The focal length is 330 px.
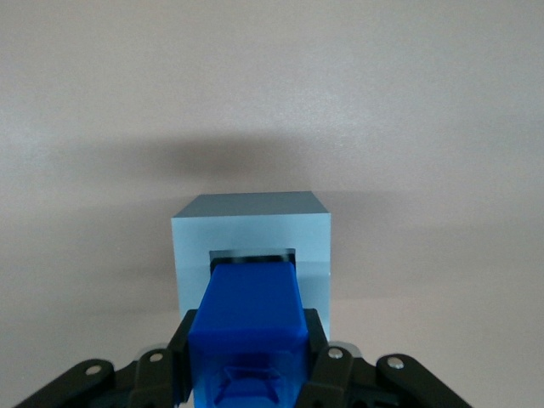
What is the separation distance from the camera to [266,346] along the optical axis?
4.57 inches

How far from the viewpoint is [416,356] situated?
0.968 feet

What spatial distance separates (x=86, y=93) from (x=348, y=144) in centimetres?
20.5

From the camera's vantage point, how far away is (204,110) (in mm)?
252

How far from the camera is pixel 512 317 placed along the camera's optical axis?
0.956 feet

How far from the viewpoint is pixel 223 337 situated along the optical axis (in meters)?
0.116

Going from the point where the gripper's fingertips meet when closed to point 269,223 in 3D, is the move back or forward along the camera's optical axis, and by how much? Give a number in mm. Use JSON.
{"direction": "forward", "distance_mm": 35}

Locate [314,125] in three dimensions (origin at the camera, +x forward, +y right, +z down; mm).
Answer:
(257, 31, -62)

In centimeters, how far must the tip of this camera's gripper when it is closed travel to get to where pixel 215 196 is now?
12.0

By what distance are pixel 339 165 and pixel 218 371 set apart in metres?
0.187

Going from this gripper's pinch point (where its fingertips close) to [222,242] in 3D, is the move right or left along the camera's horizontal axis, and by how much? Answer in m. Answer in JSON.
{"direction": "left", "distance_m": 0.022}

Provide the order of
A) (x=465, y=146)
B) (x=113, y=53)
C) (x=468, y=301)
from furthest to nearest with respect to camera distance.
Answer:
(x=468, y=301), (x=465, y=146), (x=113, y=53)

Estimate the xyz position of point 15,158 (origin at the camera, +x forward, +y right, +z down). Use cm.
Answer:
(25.3, -20.3, -3.6)

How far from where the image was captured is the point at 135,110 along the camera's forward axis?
25.0 centimetres

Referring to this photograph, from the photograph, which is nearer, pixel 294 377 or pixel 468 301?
pixel 294 377

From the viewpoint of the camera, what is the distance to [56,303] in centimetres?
27.5

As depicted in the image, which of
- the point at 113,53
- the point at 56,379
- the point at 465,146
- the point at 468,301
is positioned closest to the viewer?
the point at 56,379

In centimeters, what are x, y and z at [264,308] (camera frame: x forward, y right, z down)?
(13.2, -0.4, 4.2)

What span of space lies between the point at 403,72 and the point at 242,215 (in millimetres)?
171

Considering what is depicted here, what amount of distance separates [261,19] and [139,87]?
4.11 inches

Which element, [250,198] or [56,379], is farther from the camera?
[250,198]

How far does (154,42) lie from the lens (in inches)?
9.52

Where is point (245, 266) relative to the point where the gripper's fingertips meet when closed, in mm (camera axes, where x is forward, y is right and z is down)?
(23, -7, -20)

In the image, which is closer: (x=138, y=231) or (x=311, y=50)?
(x=311, y=50)

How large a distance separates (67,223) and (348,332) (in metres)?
0.255

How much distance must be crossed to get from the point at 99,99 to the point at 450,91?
0.272m

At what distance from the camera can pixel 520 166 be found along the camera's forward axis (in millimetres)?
267
